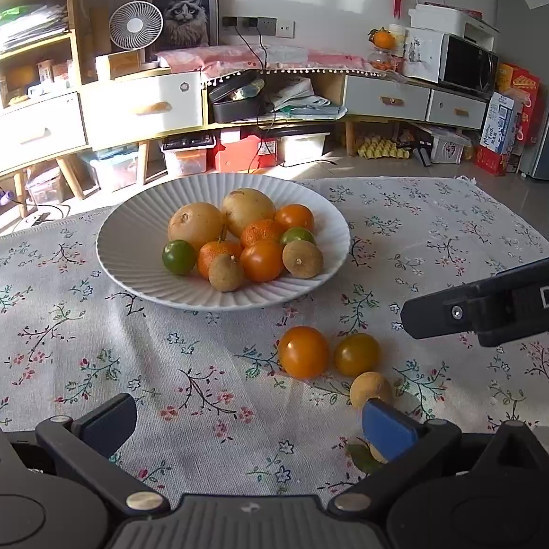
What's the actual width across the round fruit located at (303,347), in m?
Roughly 0.030 m.
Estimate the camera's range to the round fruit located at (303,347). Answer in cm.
Roughly 20.9 cm.
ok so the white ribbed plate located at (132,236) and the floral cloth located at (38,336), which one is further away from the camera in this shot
The white ribbed plate.
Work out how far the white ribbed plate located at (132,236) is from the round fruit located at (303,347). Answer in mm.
Roughly 172 mm.
